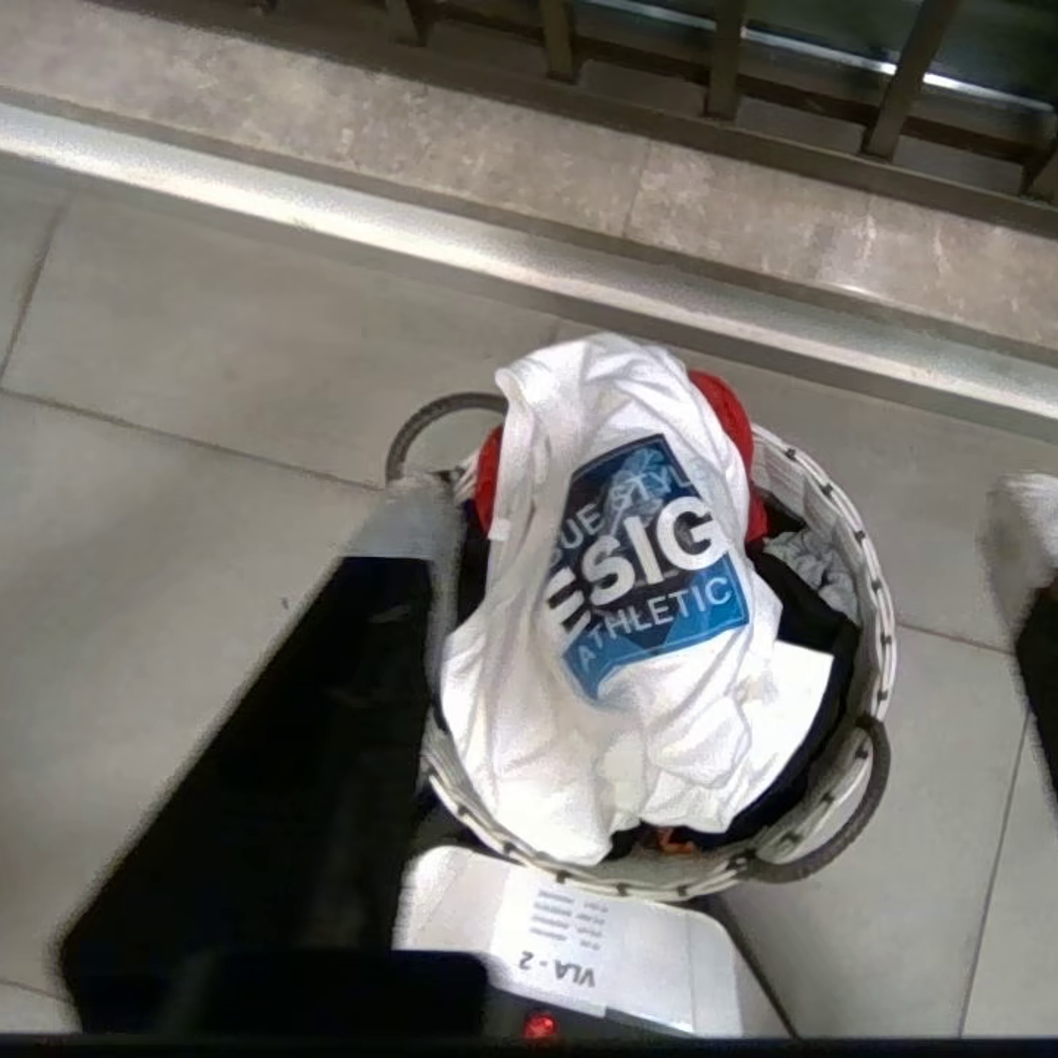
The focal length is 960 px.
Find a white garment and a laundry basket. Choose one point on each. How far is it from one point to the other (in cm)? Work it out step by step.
White garment: pixel (614, 695), depth ~ 61.8 cm
Laundry basket: pixel (803, 835), depth ~ 65.6 cm
Gap across the image ~ 16.4 cm
Depth gap = 65.6 - 61.8 = 3.8 cm
Straight-line distance = sqrt(gap across the image**2 + depth gap**2) = sqrt(16.4**2 + 3.8**2) = 16.8 cm
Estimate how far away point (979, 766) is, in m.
0.99
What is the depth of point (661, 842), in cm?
72.0
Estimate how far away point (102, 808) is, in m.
1.03
